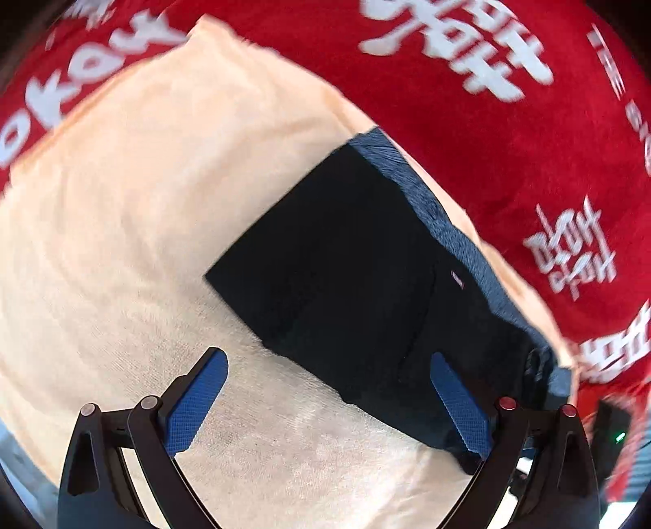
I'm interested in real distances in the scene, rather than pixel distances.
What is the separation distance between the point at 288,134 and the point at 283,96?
2.30 inches

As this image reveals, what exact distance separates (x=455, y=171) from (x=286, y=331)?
25.1 centimetres

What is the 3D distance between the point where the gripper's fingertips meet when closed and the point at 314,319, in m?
0.018

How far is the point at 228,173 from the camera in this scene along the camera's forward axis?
0.536ft

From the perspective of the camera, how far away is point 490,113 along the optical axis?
175 millimetres

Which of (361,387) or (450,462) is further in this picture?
(450,462)

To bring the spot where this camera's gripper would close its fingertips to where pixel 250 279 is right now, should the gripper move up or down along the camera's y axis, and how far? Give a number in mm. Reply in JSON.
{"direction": "up", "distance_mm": 33}

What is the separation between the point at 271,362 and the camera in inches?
6.11

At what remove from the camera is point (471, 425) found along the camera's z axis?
65 mm

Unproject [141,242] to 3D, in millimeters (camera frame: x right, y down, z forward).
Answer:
(-120, -22, 128)

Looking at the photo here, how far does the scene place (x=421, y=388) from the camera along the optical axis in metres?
0.168

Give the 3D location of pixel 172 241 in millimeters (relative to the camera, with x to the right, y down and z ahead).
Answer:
(-100, -22, 138)

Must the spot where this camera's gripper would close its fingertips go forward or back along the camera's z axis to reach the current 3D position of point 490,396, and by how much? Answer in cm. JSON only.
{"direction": "back", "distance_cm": 6.2}

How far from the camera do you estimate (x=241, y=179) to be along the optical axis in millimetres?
168

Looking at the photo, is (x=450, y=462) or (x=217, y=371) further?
(x=450, y=462)

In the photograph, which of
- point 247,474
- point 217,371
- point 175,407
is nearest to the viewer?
point 175,407

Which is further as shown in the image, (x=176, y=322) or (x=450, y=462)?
(x=450, y=462)

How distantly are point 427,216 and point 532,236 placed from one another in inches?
7.72

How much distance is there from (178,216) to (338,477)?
0.757 ft

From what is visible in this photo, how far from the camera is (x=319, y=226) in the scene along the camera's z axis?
15.3cm

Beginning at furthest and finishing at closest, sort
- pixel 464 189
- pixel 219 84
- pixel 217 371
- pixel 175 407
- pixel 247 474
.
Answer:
pixel 464 189 → pixel 219 84 → pixel 247 474 → pixel 217 371 → pixel 175 407

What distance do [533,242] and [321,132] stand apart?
30.1 cm

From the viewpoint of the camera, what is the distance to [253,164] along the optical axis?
0.572ft

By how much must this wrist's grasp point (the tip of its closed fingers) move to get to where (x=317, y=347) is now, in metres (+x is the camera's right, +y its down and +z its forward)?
(-0.006, 0.006, 0.011)

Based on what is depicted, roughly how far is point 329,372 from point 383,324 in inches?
1.93

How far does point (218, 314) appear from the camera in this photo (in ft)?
0.479

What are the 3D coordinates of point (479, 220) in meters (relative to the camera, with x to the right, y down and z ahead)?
(0.195, -0.073, 0.278)
